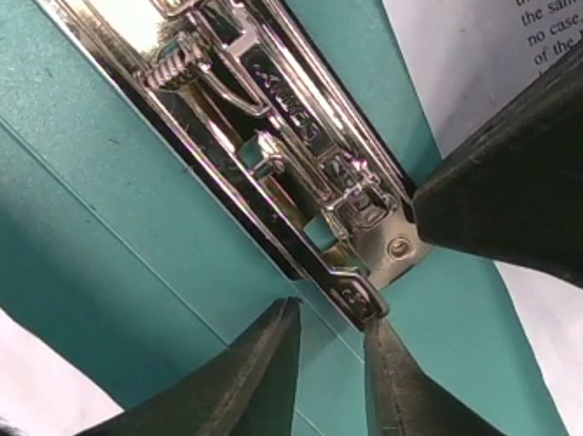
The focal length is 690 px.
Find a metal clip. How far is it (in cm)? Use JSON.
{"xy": [226, 84], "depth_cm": 13.2}
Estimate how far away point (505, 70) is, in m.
0.142
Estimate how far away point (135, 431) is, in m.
0.086
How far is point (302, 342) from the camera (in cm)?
16.3
